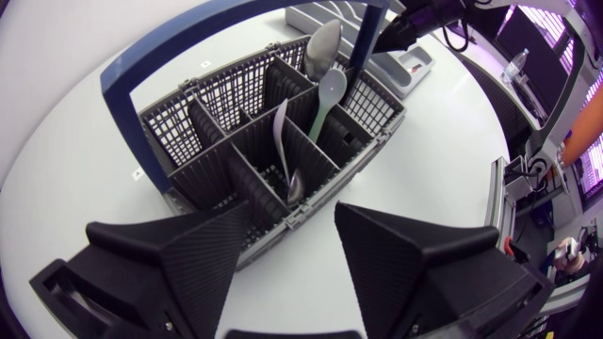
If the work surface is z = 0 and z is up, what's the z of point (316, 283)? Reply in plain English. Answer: Its height is 0.0 centimetres.
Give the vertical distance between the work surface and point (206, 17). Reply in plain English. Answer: It's 21.4 centimetres up.
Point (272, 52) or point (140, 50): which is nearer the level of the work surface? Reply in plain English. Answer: It's point (272, 52).
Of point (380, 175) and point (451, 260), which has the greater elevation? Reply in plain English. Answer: Point (451, 260) is higher.
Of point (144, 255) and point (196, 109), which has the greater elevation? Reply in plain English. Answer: It's point (144, 255).
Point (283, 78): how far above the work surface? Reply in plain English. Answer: Its height is 9.5 centimetres.
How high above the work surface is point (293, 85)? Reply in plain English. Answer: It's 9.5 centimetres up.
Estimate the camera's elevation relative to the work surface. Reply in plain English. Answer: It's 24.8 centimetres up.
